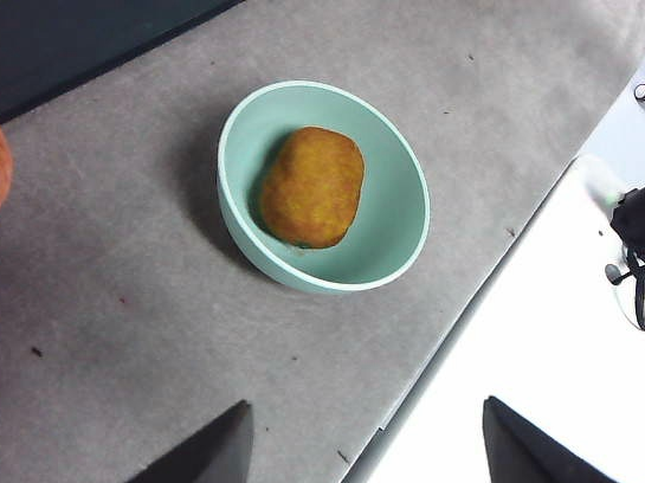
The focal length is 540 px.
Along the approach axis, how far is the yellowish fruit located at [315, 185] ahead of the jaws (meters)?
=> 0.182m along the approach axis.
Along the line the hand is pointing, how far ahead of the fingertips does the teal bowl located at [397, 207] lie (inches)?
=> Something like 8.4in.
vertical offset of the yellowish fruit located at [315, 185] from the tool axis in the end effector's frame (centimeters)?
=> It's 2.1cm up.
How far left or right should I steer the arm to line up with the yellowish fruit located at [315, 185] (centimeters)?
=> About 3.0cm left, I think.
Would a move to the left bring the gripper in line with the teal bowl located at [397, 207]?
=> no
